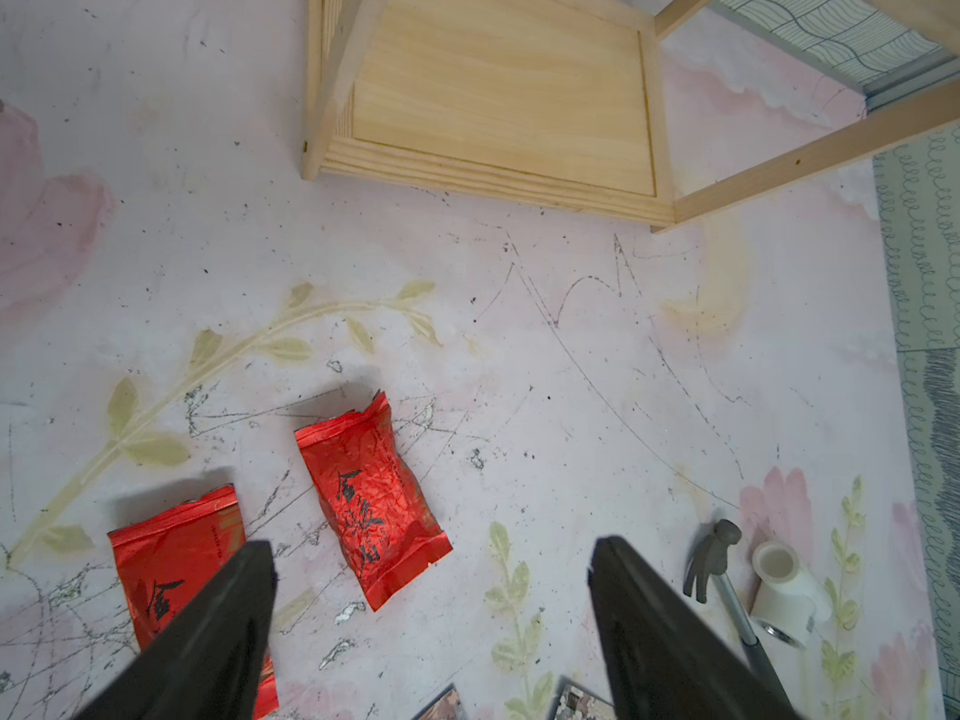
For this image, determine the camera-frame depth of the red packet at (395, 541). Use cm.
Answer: 24.3 centimeters, roughly.
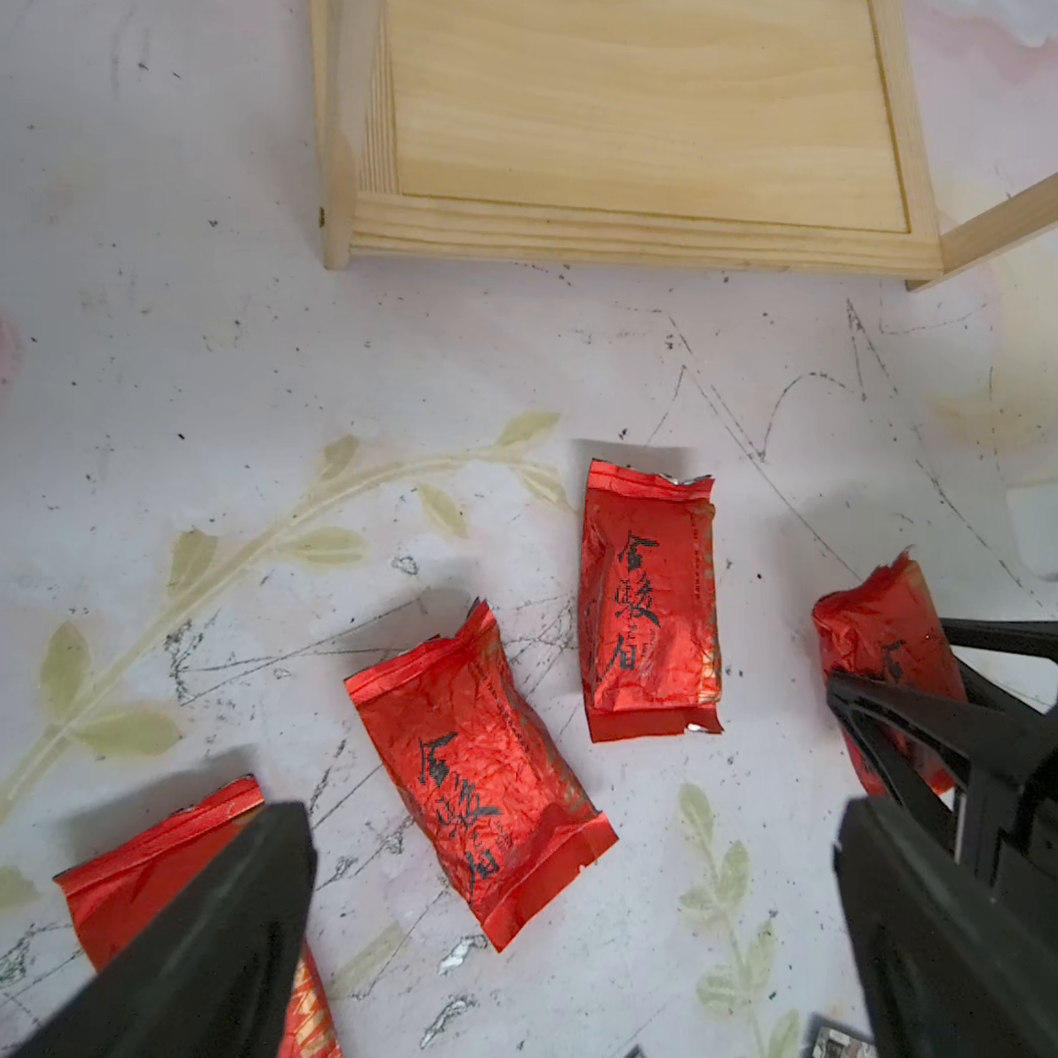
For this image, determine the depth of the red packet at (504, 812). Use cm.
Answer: 22.6 centimeters, roughly.
